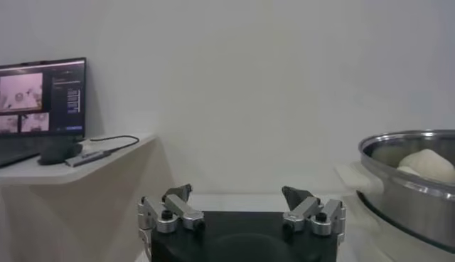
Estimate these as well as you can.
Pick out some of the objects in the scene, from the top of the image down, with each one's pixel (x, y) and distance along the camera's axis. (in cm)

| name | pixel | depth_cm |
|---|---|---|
| black computer mouse | [53, 154] | 48.6 |
| stainless steel pot | [424, 207] | 25.3 |

